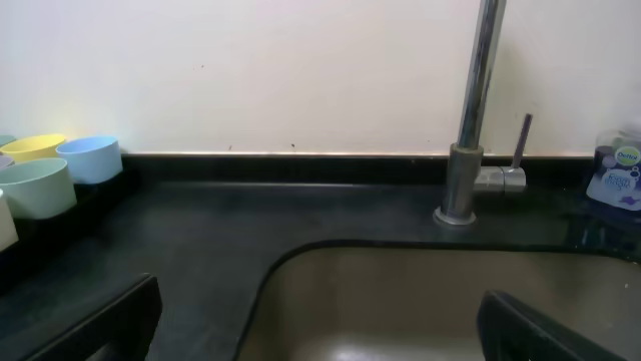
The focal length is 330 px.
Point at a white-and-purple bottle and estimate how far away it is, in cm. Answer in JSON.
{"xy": [619, 175], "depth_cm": 39.3}
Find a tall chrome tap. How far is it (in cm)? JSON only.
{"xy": [471, 120], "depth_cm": 35.8}
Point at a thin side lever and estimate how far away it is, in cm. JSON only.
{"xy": [523, 140], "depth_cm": 37.8}
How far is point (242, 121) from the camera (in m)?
0.485
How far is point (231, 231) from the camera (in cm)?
40.8
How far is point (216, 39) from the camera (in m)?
0.435
